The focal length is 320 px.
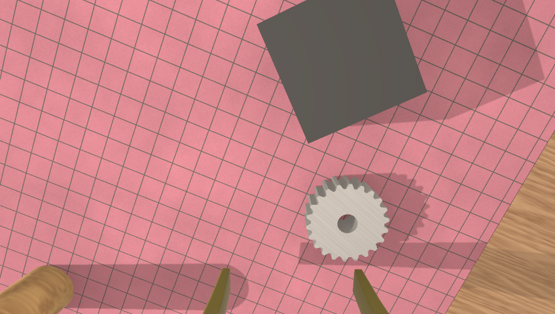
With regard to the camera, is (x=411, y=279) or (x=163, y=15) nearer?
(x=163, y=15)

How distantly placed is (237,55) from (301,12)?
0.189 feet

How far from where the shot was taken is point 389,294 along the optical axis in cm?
18.7

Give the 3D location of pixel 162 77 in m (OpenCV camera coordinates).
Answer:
(-0.061, -0.042, 0.166)

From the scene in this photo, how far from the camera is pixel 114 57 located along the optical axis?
0.541 ft

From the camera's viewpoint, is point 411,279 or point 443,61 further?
point 411,279

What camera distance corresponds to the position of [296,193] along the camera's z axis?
177mm

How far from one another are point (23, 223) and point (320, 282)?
0.178m

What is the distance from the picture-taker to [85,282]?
19.2 cm

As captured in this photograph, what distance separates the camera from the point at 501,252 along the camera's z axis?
0.970m

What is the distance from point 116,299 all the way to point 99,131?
10.4cm

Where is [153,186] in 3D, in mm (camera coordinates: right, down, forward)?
(-70, 16, 178)

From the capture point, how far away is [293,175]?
0.175m

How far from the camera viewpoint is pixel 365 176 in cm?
17.4

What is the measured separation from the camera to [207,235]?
0.183 metres
